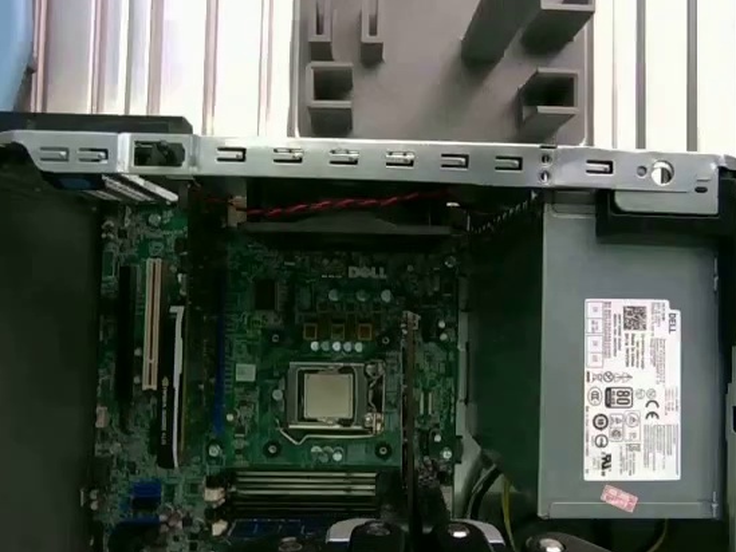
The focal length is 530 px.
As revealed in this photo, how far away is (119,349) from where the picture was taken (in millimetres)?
352

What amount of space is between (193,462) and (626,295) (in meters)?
0.286

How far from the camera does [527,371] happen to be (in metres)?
0.240

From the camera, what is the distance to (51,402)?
1.001 ft

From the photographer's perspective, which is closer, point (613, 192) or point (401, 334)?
point (613, 192)

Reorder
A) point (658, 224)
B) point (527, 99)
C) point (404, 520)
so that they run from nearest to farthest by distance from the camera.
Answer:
point (404, 520) < point (658, 224) < point (527, 99)

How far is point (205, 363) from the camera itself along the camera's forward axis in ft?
1.053

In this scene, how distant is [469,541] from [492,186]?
0.477ft

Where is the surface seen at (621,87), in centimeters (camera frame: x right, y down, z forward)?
(18.6, -13.8, 38.7)

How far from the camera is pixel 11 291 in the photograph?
0.271 meters

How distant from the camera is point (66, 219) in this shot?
1.057 feet

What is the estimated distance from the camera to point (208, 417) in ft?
1.075

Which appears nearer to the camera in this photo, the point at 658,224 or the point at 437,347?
the point at 658,224

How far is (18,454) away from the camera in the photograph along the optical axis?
0.901 feet

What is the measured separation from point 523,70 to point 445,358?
0.214m

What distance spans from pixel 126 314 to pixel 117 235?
5.4 cm

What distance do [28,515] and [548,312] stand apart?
290 mm

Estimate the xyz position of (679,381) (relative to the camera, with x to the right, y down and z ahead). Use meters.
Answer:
(0.133, 0.045, 0.224)

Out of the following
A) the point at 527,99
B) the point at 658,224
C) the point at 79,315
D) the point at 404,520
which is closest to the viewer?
the point at 404,520

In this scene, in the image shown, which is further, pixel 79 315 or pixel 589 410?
pixel 79 315

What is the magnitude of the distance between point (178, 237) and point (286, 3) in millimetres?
186

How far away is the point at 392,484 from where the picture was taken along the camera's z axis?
15.0 cm

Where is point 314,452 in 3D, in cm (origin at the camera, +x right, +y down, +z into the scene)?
(-3.6, 11.9, 35.6)
